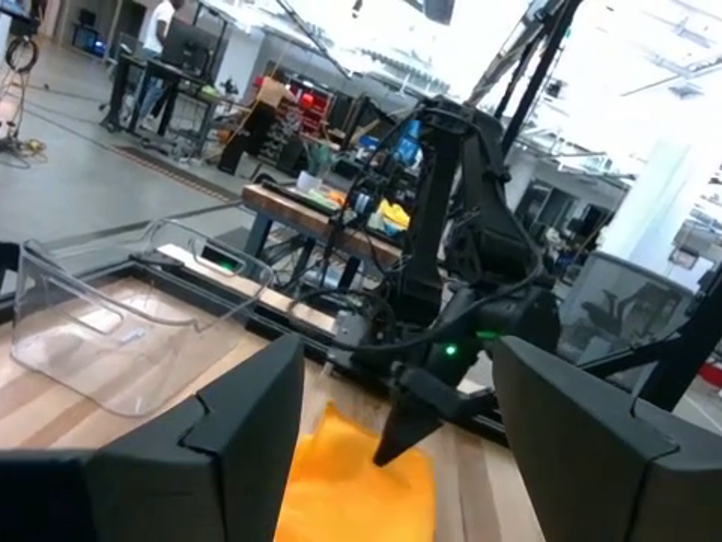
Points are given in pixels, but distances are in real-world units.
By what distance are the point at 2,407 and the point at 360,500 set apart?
0.30 meters

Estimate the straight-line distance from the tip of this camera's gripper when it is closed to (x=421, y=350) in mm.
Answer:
391

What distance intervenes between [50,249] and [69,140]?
2.38m

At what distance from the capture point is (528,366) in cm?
8.7

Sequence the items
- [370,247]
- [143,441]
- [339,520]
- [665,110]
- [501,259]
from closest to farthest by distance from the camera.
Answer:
1. [143,441]
2. [339,520]
3. [501,259]
4. [370,247]
5. [665,110]

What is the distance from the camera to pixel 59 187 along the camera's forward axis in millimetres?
3256

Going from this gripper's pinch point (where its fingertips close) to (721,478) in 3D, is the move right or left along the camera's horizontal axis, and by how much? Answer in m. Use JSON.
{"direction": "right", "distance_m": 0.025}

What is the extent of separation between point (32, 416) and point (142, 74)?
17.428 ft

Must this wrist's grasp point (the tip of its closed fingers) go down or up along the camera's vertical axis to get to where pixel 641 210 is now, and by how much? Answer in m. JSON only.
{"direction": "up", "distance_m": 0.546}

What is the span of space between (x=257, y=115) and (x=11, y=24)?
209.1 cm

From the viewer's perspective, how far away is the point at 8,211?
8.648 ft

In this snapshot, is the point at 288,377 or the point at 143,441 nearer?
the point at 143,441

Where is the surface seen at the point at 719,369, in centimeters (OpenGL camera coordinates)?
(350.5, -96.2, -467.8)

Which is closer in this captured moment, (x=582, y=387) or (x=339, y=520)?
(x=582, y=387)

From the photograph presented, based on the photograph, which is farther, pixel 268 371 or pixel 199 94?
pixel 199 94

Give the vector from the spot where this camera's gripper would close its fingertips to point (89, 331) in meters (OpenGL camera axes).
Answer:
(-0.239, -0.031, -0.298)

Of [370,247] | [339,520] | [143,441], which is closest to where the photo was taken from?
[143,441]

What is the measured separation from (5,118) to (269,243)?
8.593 ft

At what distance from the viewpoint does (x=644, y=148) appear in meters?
4.41

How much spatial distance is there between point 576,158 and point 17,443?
4972 mm

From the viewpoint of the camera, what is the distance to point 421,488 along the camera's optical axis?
475mm

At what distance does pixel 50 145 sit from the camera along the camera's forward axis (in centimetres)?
394.6

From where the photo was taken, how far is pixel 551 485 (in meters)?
0.08

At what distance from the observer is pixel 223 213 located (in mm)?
4112

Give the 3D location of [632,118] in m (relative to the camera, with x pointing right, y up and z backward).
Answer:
(2.466, 1.387, -4.385)

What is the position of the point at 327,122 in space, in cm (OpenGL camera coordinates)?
(-33.5, 147.1, -485.1)

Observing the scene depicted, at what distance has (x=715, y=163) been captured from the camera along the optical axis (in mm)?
3975
